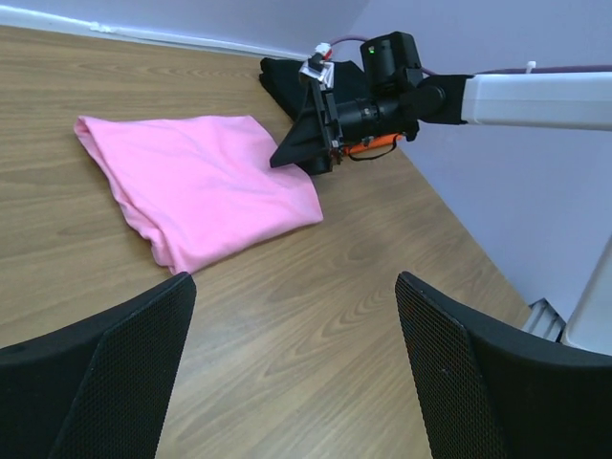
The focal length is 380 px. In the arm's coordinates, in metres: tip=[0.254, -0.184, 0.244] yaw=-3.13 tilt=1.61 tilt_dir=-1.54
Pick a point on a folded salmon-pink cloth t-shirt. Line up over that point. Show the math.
Folded salmon-pink cloth t-shirt: at (206, 186)
Where the gripper would land: (157, 422)
Gap right in the image ≈ -0.013 m (measured parallel to the ground, though from here the point appears right of the landing spot)
Gap up in the image ≈ 0.263 m
Image right, in the arm's axes = (cos(yaw), sin(yaw)) = (cos(-3.13), sin(-3.13)) = (-1.000, -0.012)
Image up, in the arm's axes = (-sin(yaw), cos(yaw)) = (0.012, -1.000)
Move = gap right × image right + gap up × image up = -0.013 × (-1.000, -0.012) + 0.263 × (0.012, -1.000) = (0.016, -0.263) m
Target = tip + move = (0.254, -0.184) + (0.016, -0.263) = (0.270, -0.447) m
Length of the move = √(0.016² + (-0.263)²) = 0.263 m
Lined up before moving (within 0.02 m)? 0.263 ≥ 0.02, so no
